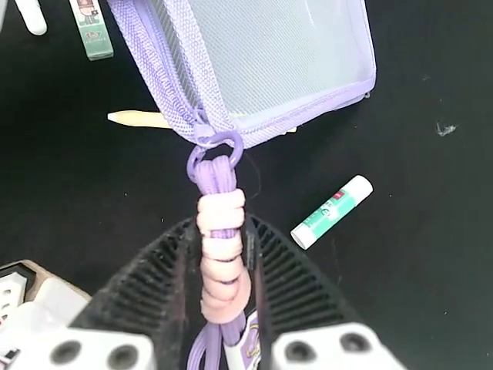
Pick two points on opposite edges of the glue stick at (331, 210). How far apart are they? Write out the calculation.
Physical span ≈ 1.9 cm
Endpoints: (324, 202), (339, 219)
Span in the image = √((339 − 324)² + (219 − 202)²) = 23 px
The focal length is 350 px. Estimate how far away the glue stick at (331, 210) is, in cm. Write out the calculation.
Distance from the camera = focal length × physical span / span in the image = 350 × 1.9 / 23 = 28.9 cm
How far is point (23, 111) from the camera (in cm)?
22.7
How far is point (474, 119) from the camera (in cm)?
36.6
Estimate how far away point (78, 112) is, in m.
0.238
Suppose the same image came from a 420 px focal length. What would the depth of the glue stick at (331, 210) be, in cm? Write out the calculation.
Distance from the camera = focal length × physical span / span in the image = 420 × 1.9 / 23 = 34.7 cm
